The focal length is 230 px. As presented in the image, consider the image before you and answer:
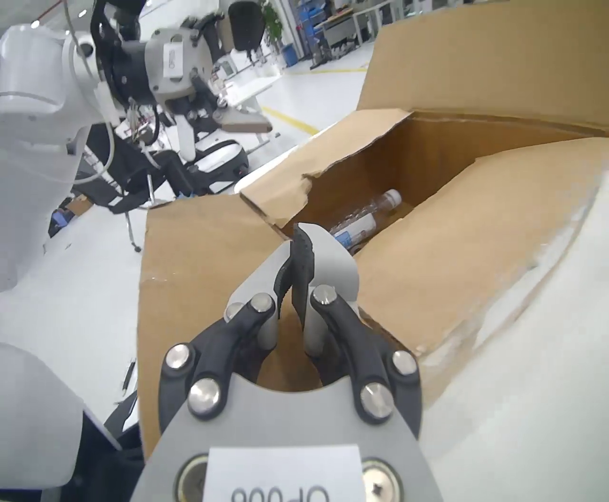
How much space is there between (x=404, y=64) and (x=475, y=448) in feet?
1.474

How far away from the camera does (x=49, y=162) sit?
0.840 feet

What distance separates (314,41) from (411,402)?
6491mm

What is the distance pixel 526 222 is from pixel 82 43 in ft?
1.206

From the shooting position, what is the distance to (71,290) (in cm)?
218.1

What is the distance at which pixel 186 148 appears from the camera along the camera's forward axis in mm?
2143

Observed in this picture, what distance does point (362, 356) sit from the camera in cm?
6.7

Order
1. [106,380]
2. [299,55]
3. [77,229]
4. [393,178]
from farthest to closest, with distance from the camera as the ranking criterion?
[299,55] → [77,229] → [106,380] → [393,178]

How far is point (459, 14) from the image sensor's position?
9.10 inches

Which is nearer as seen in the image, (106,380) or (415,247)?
(415,247)

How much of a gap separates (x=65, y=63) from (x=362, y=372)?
0.316 meters

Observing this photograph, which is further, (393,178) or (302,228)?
(393,178)

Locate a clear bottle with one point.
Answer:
(369, 211)

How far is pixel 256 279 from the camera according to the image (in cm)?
9.9

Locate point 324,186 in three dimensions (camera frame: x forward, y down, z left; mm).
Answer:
(374, -95, -48)

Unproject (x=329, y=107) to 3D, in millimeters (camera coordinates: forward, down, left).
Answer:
(2736, -1682, -430)

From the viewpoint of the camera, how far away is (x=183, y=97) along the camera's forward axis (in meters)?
0.208

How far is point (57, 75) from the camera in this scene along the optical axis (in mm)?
198
